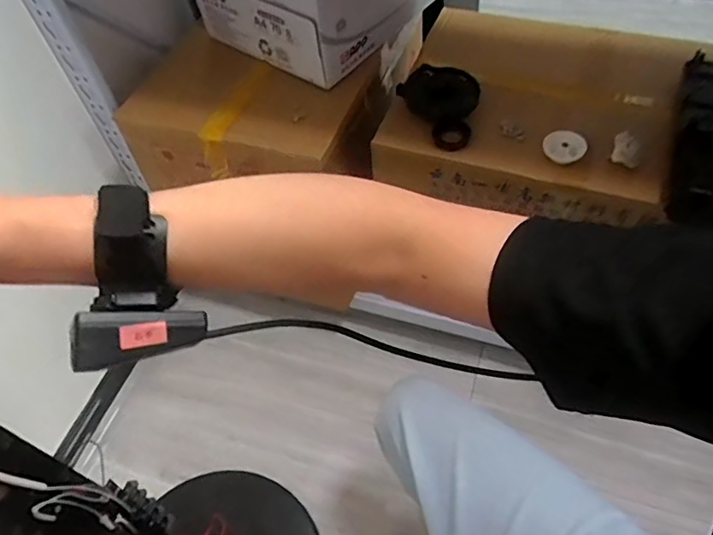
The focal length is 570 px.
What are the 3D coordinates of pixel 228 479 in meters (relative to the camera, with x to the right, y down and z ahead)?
(-0.261, 0.434, 1.154)

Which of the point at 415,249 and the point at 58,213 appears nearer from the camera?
the point at 58,213

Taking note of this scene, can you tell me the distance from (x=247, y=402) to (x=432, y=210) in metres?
1.061

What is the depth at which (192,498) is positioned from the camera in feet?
3.707

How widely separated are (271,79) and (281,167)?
0.187 m

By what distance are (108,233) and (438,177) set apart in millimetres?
693

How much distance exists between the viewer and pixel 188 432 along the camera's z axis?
1264 millimetres

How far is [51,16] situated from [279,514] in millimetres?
1007

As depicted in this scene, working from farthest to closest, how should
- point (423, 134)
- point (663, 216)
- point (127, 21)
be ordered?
point (127, 21)
point (423, 134)
point (663, 216)

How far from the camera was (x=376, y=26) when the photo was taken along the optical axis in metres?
1.134

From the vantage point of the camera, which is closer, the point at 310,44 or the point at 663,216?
the point at 663,216

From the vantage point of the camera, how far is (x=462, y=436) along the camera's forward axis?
0.701 meters

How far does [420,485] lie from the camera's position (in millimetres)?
725

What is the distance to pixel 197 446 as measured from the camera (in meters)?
1.269

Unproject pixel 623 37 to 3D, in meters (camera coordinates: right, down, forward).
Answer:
(0.393, -0.339, 0.831)

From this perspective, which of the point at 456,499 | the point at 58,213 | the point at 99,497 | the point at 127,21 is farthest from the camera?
the point at 127,21

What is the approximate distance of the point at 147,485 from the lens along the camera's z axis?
127.5cm

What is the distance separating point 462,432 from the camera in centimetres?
70.2

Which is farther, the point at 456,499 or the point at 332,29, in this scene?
the point at 332,29

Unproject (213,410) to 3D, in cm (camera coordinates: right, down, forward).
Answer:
(-32.3, 32.3, 127.6)

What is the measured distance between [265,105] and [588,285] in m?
0.848

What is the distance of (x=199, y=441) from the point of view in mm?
1269

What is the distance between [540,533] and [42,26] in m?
1.078
